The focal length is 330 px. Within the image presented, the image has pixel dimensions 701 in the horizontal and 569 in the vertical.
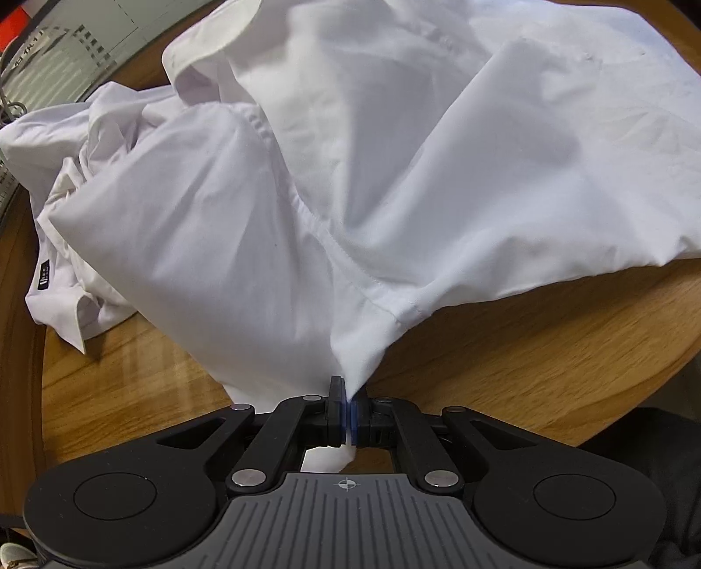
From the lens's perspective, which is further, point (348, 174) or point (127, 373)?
point (127, 373)

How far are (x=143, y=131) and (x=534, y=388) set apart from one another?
1.237ft

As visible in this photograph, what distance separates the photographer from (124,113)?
0.741ft

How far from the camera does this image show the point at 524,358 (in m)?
0.145

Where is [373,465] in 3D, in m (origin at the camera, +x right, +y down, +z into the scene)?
(0.011, 0.080, 0.148)

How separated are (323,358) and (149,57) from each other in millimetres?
515

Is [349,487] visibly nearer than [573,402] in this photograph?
Yes

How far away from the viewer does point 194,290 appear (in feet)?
0.435

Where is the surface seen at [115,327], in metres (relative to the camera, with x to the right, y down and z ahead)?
(-0.209, 0.021, 0.237)

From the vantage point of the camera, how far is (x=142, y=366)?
20.7cm

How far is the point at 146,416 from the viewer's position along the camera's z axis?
0.630 feet

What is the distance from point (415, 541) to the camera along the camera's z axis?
0.140ft

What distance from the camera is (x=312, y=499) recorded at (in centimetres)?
5.4

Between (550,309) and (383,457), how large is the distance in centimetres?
11.4

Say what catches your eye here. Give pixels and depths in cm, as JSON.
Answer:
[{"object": "white button shirt", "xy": [394, 183], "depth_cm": 15.5}, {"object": "round wooden table", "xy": [547, 350], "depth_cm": 14.2}]

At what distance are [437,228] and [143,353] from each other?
22.1 centimetres

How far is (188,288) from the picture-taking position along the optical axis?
0.131 m

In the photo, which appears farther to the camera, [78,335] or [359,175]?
[78,335]
